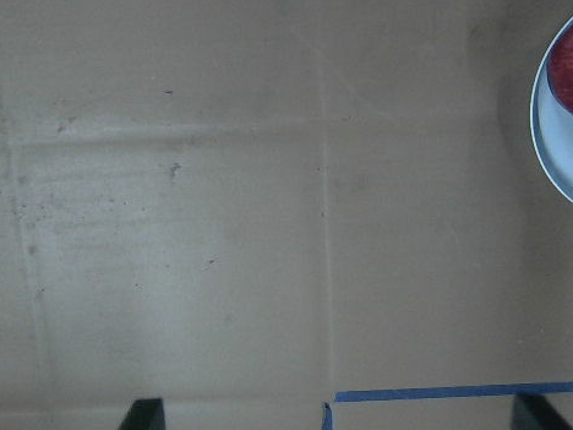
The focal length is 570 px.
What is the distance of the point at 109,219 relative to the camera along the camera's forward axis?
461 mm

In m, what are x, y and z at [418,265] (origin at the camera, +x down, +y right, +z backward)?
(0.041, 0.108, -0.467)

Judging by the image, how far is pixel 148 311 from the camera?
0.477 meters

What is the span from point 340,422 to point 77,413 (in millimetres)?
229

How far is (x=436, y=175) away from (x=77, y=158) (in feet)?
0.934

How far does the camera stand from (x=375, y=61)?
43.2 centimetres

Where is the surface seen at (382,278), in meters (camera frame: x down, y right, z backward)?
(0.053, 0.079, -0.470)

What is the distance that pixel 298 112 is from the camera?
1.448 feet

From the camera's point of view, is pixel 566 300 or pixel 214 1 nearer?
pixel 214 1

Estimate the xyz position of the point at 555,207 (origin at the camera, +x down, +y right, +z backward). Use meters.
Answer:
(-0.006, 0.216, -0.455)

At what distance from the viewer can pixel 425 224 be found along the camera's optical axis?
0.459 meters

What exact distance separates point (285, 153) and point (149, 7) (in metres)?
0.150

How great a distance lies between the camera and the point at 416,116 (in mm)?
441

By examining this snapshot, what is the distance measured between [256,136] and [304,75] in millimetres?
60

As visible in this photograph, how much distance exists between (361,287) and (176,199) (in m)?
0.167

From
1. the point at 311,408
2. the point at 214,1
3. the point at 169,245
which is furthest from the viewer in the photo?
the point at 311,408

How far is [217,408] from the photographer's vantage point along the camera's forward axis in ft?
1.629

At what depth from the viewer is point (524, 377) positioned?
0.487m

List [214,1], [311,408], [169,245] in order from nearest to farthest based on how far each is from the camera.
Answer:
[214,1], [169,245], [311,408]

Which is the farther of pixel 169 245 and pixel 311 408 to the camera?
pixel 311 408

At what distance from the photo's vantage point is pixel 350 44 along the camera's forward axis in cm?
43.0

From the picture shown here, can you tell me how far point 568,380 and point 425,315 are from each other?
0.457 feet

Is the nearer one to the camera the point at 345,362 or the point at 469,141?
the point at 469,141
